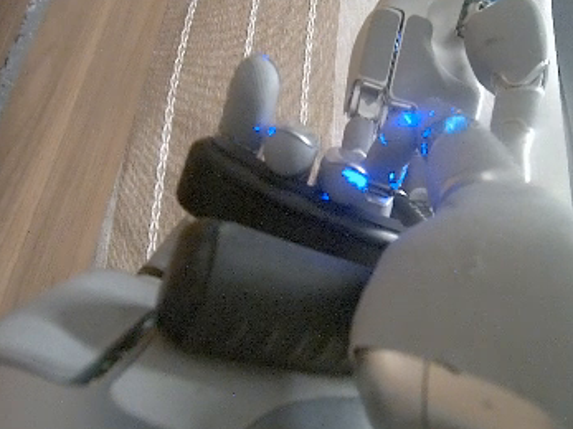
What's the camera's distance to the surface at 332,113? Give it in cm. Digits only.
63.6
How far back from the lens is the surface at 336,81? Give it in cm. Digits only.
65.4
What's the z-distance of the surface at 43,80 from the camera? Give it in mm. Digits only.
349
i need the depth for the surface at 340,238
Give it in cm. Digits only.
11.7
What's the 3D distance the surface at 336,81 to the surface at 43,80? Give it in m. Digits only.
0.439
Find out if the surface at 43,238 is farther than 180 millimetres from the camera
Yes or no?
yes
